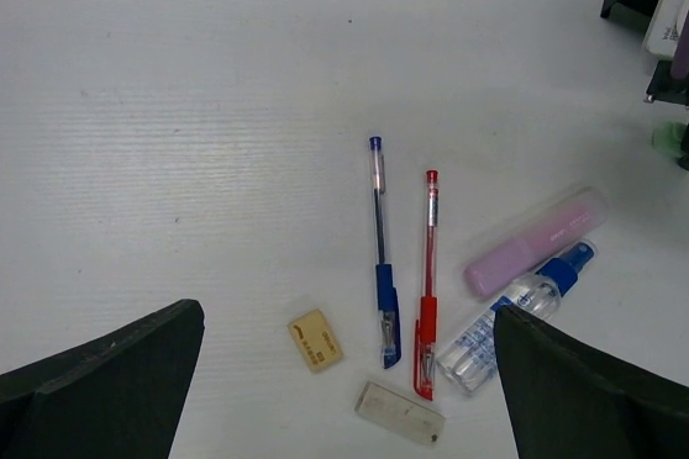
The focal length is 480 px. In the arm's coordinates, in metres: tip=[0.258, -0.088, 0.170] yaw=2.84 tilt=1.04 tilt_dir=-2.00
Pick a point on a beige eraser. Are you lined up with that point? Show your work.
Beige eraser: pixel (314, 338)
Going straight down, the gripper lands at: (305, 318)
Offset right in the picture ≈ 0.006 m
Offset up in the picture ≈ -0.012 m
Picture right, in the arm's axes = (cos(yaw), sin(yaw)) = (cos(2.84), sin(2.84)) = (-0.955, 0.297)
Picture up, in the arm's axes = (-sin(yaw), cos(yaw)) = (-0.297, -0.955)
Move = offset right × picture right + offset up × picture up = 0.006 × (-0.955, 0.297) + (-0.012) × (-0.297, -0.955) = (-0.002, 0.013) m
New position = tip + move = (0.258, -0.088) + (-0.002, 0.013) = (0.256, -0.075) m
Distance to move = √((-0.002)² + 0.013²) = 0.013 m
Lined up (within 0.02 m)? 0.013 < 0.02, so yes
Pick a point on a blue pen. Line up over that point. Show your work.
Blue pen: pixel (385, 291)
Going straight down, the gripper lands at: (305, 318)
Offset right in the picture ≈ 0.049 m
Offset up in the picture ≈ 0.016 m
Picture right, in the arm's axes = (cos(yaw), sin(yaw)) = (cos(2.84), sin(2.84)) = (-0.955, 0.297)
Picture up, in the arm's axes = (-sin(yaw), cos(yaw)) = (-0.297, -0.955)
Move = offset right × picture right + offset up × picture up = 0.049 × (-0.955, 0.297) + 0.016 × (-0.297, -0.955) = (-0.052, -0.001) m
New position = tip + move = (0.258, -0.088) + (-0.052, -0.001) = (0.206, -0.089) m
Distance to move = √((-0.052)² + (-0.001)²) = 0.052 m
Lined up already (within 0.02 m)? 0.052 ≥ 0.02, so no
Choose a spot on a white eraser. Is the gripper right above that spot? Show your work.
White eraser: pixel (385, 409)
Going straight down, the gripper lands at: (305, 318)
Offset right in the picture ≈ 0.050 m
Offset up in the picture ≈ -0.055 m
Picture right, in the arm's axes = (cos(yaw), sin(yaw)) = (cos(2.84), sin(2.84)) = (-0.955, 0.297)
Picture up, in the arm's axes = (-sin(yaw), cos(yaw)) = (-0.297, -0.955)
Move = offset right × picture right + offset up × picture up = 0.050 × (-0.955, 0.297) + (-0.055) × (-0.297, -0.955) = (-0.031, 0.067) m
New position = tip + move = (0.258, -0.088) + (-0.031, 0.067) = (0.227, -0.021) m
Distance to move = √((-0.031)² + 0.067²) = 0.074 m
Lined up (within 0.02 m)? 0.074 ≥ 0.02, so no
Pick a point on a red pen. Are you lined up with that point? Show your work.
Red pen: pixel (426, 322)
Going straight down, the gripper lands at: (305, 318)
Offset right in the picture ≈ 0.076 m
Offset up in the picture ≈ -0.002 m
Picture right, in the arm's axes = (cos(yaw), sin(yaw)) = (cos(2.84), sin(2.84)) = (-0.955, 0.297)
Picture up, in the arm's axes = (-sin(yaw), cos(yaw)) = (-0.297, -0.955)
Move = offset right × picture right + offset up × picture up = 0.076 × (-0.955, 0.297) + (-0.002) × (-0.297, -0.955) = (-0.072, 0.024) m
New position = tip + move = (0.258, -0.088) + (-0.072, 0.024) = (0.186, -0.064) m
Distance to move = √((-0.072)² + 0.024²) = 0.076 m
Lined up (within 0.02 m)? 0.076 ≥ 0.02, so no
